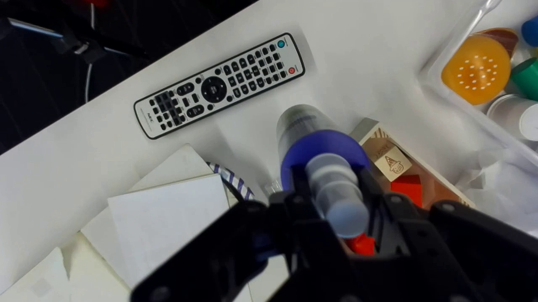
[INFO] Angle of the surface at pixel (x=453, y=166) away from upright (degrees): 90°
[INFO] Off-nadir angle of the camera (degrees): 9°
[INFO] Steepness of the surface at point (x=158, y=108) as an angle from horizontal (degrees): 2°
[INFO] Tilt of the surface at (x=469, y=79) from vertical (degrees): 80°
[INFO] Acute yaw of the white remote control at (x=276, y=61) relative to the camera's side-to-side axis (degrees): 23°
